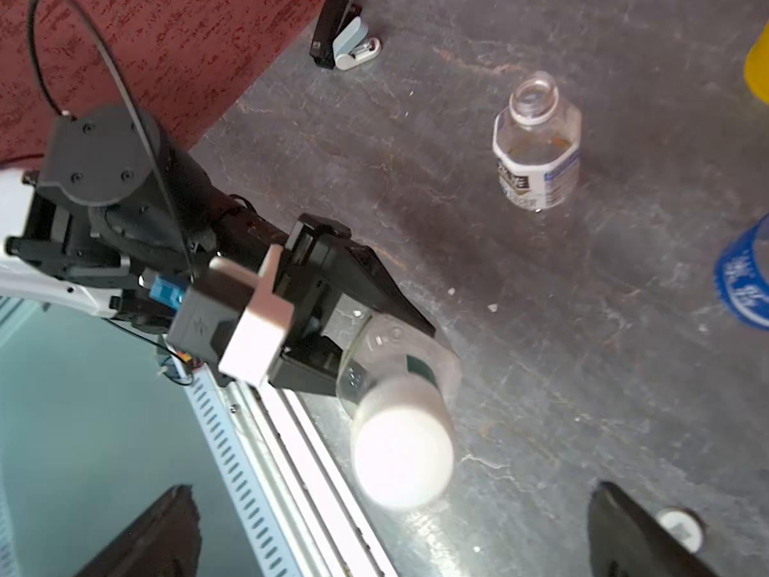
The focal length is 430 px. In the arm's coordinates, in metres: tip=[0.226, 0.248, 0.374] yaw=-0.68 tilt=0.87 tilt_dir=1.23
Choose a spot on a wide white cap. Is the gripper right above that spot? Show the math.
Wide white cap: at (400, 427)
Going straight down, the gripper lands at: (455, 481)
Error right in the image ≈ -0.017 m
Error up in the image ≈ 0.017 m
Image right, in the arm's axes = (cos(yaw), sin(yaw)) = (cos(-0.68), sin(-0.68)) = (0.778, -0.629)
Image up, in the arm's axes = (-sin(yaw), cos(yaw)) = (0.629, 0.778)
Move = error right * image right + error up * image up = -0.017 * (0.778, -0.629) + 0.017 * (0.629, 0.778) = (-0.003, 0.024) m
Target = tip + move = (0.226, 0.248) + (-0.003, 0.024) = (0.223, 0.272) m
Length of the move = sqrt((-0.003)^2 + 0.024^2) = 0.024 m
Lined up (within 0.02 m)? 0.024 >= 0.02, so no
